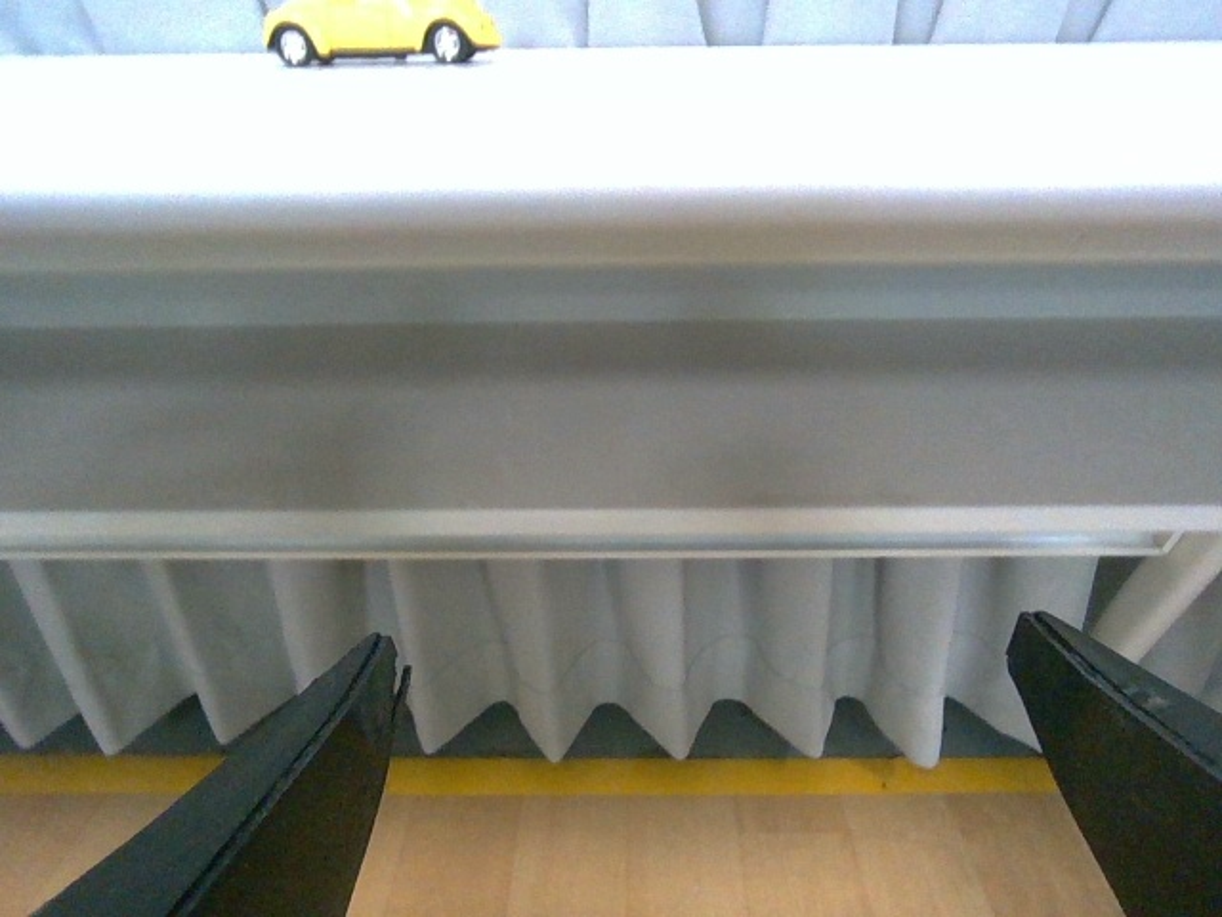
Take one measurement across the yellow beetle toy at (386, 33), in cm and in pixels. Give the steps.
Actual size ≈ 14.3 cm
Endpoints: (262, 33), (499, 33)
Size in the image = 499 − 262 = 237 px
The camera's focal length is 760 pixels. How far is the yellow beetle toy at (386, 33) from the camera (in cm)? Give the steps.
Distance = focal length × actual size ÷ size in the image = 760 × 14.3 ÷ 237 = 45.9 cm
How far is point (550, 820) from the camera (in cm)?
78.2
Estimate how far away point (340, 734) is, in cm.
8.2
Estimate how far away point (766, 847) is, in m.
0.76
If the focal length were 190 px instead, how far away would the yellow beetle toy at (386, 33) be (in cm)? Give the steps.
Distance = focal length × actual size ÷ size in the image = 190 × 14.3 ÷ 237 = 11.5 cm
